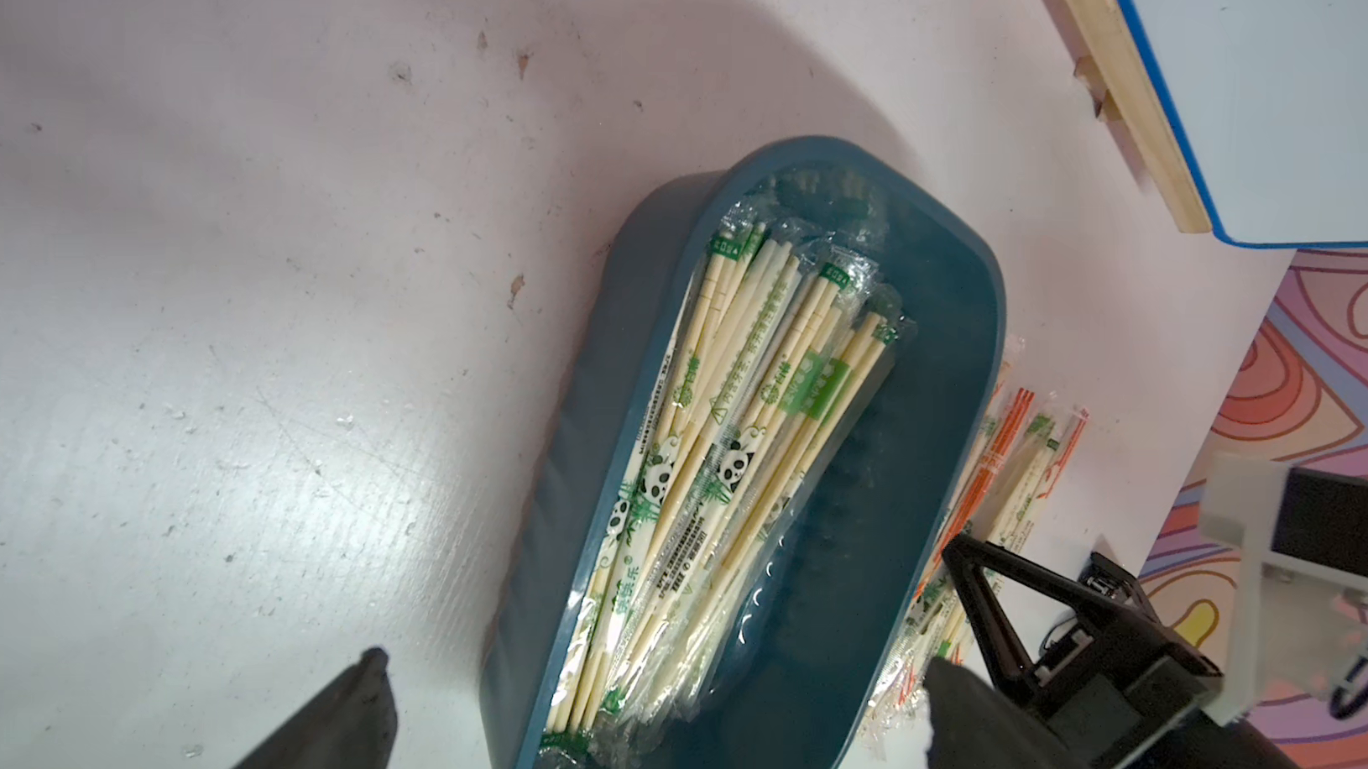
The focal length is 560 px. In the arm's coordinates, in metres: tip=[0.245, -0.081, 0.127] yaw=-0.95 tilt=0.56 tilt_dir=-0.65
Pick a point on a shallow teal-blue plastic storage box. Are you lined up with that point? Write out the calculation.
Shallow teal-blue plastic storage box: pixel (741, 767)
Spot straight below the gripper: (473, 445)
Gap right in the picture ≈ 0.096 m
Gap up in the picture ≈ -0.157 m
Picture right, in the arm's axes = (cos(yaw), sin(yaw)) = (cos(-0.95), sin(-0.95)) = (0.582, -0.813)
Picture up, in the arm's axes = (-sin(yaw), cos(yaw)) = (0.813, 0.582)
Move = gap right × picture right + gap up × picture up = 0.096 × (0.582, -0.813) + (-0.157) × (0.813, 0.582) = (-0.072, -0.169) m
New position = tip + move = (0.245, -0.081) + (-0.072, -0.169) = (0.173, -0.250) m
Distance to move = √((-0.072)² + (-0.169)²) = 0.184 m
Lined up (within 0.02 m)? 0.184 ≥ 0.02, so no
